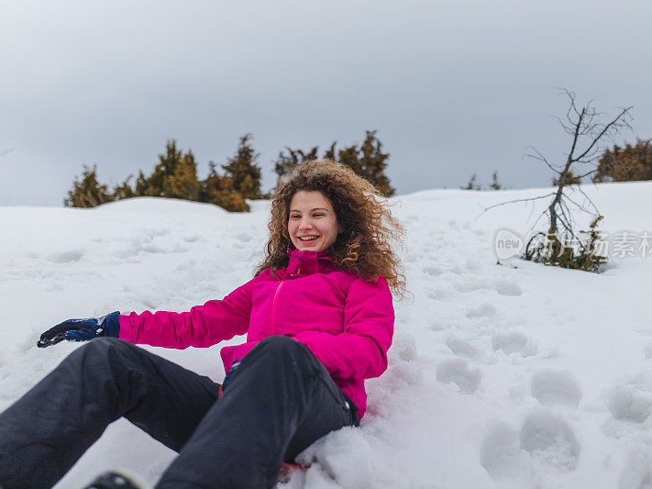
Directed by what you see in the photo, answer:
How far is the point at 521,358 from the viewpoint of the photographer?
7.73ft

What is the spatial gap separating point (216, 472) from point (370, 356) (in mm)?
763

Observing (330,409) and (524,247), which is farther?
(524,247)

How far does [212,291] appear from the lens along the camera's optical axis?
383 centimetres

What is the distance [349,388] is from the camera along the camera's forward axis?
175 cm

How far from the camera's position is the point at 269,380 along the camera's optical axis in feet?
4.14

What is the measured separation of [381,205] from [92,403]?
5.68ft

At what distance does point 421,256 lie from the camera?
4890 mm

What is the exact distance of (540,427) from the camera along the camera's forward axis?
1840 millimetres

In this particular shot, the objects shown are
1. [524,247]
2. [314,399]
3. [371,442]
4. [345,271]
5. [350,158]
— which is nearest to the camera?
[314,399]

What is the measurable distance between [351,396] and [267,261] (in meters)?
1.03

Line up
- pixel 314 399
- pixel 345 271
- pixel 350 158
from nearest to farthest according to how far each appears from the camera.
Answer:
1. pixel 314 399
2. pixel 345 271
3. pixel 350 158

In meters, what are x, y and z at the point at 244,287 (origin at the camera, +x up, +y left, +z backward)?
(-0.24, 0.45, -2.29)

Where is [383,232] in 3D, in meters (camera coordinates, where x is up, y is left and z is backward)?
(0.07, -0.34, -2.41)

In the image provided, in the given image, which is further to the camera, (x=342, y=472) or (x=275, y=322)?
(x=275, y=322)

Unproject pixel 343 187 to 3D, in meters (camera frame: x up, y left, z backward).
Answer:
(0.32, -0.10, -2.35)

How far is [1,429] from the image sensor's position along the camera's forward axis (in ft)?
4.17

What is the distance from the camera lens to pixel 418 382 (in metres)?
2.22

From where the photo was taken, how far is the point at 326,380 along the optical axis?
56.7 inches

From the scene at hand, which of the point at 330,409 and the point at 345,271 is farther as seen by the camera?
the point at 345,271

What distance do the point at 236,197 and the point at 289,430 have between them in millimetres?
15390

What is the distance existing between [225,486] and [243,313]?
1.23 meters

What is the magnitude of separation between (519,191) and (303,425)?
11.4 metres
